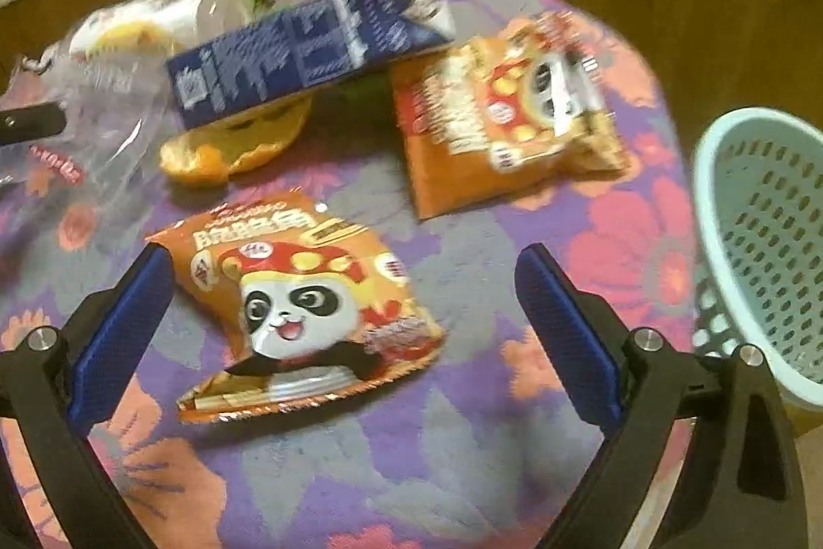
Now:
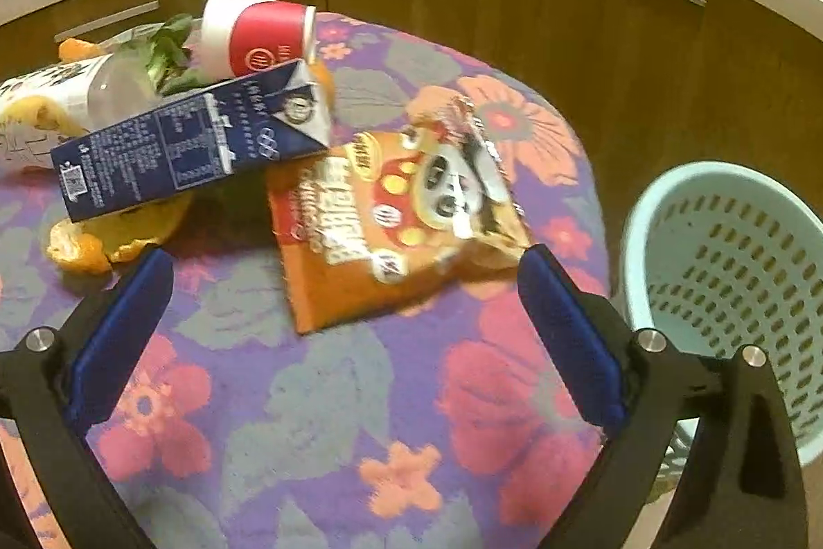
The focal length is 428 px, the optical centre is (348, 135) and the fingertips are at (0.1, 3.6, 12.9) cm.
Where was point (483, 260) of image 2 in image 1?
[584, 161]
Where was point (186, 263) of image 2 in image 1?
[307, 171]
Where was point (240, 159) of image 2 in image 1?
[370, 53]
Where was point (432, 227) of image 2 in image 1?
[540, 125]
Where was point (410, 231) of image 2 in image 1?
[521, 128]
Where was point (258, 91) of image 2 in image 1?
out of view
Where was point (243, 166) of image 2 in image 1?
[373, 60]
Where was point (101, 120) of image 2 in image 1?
[214, 35]
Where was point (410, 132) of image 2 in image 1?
[516, 41]
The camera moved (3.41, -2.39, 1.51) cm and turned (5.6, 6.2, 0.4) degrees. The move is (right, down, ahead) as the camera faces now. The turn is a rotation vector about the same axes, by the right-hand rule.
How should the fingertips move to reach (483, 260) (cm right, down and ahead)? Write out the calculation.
Same point in image 1: (584, 161)
Lens distortion: too large to triangulate
Estimated depth ~ 16.3 cm
Right of the camera ~ 5.5 cm
Down from the camera ~ 5.1 cm
From the fingertips = (right, down, depth) - fingertips = (5.5, 5.1, 16.3) - (0.1, 3.6, 12.9) = (5.4, 1.5, 3.4) cm
Between the fingers? no
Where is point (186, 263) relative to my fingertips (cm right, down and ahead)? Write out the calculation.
Same point in image 1: (307, 171)
Lens distortion: too large to triangulate
Estimated depth ~ 18.8 cm
Right of the camera ~ -7.8 cm
Down from the camera ~ 6.1 cm
From the fingertips = (right, down, depth) - fingertips = (-7.8, 6.1, 18.8) - (0.1, 3.6, 12.9) = (-7.9, 2.5, 5.9) cm
Between the fingers? no
